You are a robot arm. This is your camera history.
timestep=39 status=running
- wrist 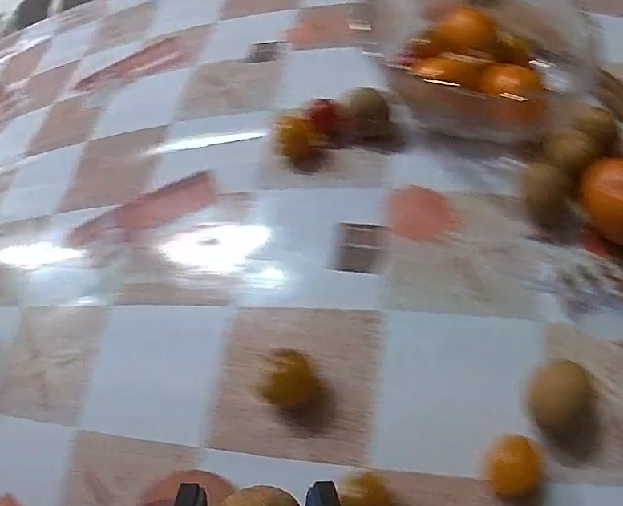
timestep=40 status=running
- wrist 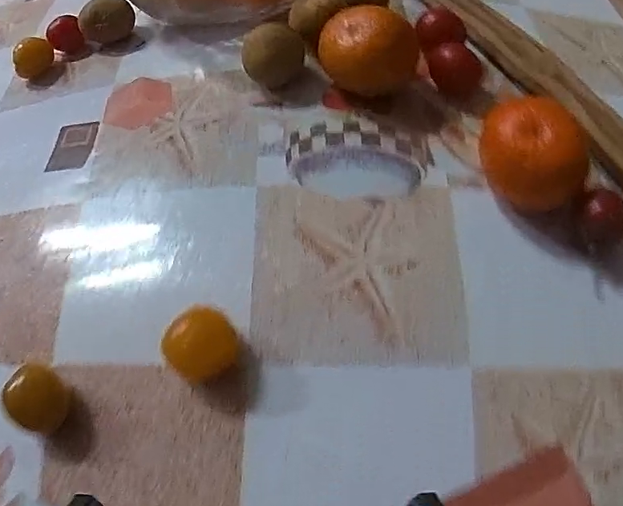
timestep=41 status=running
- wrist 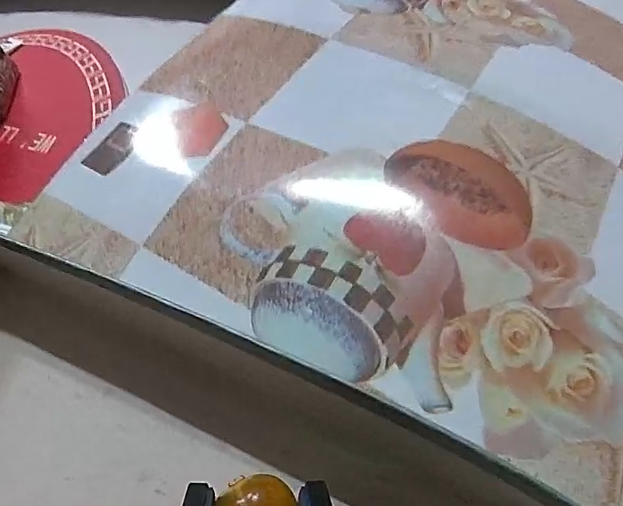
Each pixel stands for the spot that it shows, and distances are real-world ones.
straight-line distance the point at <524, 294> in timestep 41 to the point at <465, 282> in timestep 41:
2.0 cm.
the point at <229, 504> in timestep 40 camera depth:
12.2 cm.
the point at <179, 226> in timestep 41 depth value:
16.7 cm.
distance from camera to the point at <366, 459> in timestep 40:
12.7 cm.
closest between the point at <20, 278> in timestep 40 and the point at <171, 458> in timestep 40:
The point at <171, 458> in timestep 40.
